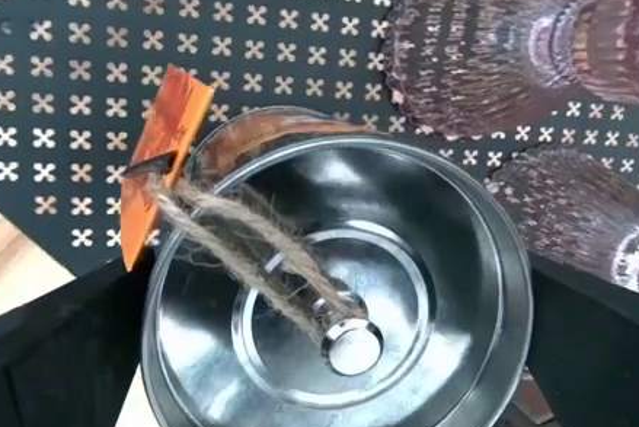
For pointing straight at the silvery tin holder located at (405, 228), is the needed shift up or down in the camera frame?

up

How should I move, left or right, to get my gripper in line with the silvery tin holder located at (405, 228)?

right

